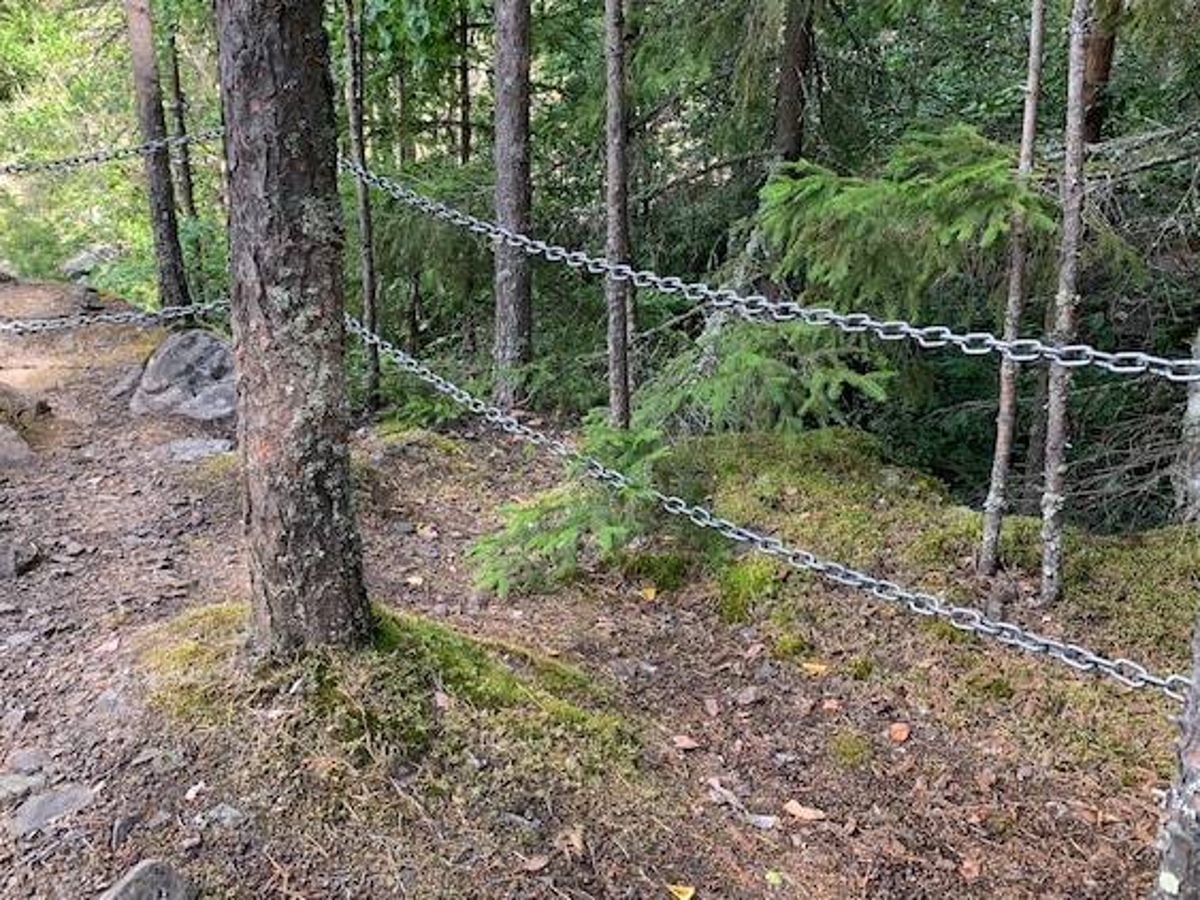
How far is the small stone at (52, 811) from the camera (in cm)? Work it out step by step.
Edges: (13, 830), (93, 792)
Physical size ≈ 24.7 cm
Size in pixels = √((93 − 13)² + (830 − 792)²) = 89 px
Focal length ≈ 890 px
Depth = focal length × physical size / size in pixels = 890 × 24.7 / 89 = 247.0 cm
